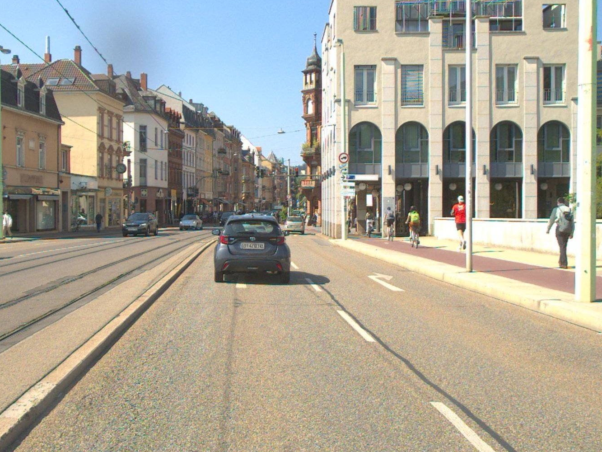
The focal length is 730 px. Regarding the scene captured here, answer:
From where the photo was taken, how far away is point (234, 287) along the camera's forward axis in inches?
603

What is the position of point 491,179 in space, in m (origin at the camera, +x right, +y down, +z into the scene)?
(12.86, -3.03, 50.05)

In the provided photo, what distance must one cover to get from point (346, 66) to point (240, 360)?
38.3 meters

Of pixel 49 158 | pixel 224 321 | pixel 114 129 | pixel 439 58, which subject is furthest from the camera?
pixel 114 129

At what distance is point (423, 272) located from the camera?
2009 centimetres

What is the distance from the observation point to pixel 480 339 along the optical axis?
9468mm

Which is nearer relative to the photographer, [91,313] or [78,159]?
[91,313]

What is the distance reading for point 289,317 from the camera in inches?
441

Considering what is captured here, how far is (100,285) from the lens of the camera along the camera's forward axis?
49.1ft

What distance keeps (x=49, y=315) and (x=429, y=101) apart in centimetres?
3706

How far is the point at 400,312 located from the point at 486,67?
35747mm

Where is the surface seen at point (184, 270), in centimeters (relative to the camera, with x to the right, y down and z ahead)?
(-312, 114, 1929)

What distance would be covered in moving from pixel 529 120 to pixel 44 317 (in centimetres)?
3945

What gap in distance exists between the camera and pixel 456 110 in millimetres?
44841

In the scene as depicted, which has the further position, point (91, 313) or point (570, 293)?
point (570, 293)

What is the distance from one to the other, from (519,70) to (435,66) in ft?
16.7

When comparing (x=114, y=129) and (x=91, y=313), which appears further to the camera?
(x=114, y=129)

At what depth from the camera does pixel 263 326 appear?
1009cm

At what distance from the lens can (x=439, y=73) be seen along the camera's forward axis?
44710 millimetres

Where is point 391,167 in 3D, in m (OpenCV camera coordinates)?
(5.50, -3.42, 44.78)

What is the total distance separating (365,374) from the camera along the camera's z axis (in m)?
7.21

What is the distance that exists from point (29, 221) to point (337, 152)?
22.4 metres

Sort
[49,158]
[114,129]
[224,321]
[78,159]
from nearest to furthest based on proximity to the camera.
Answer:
[224,321] < [49,158] < [78,159] < [114,129]
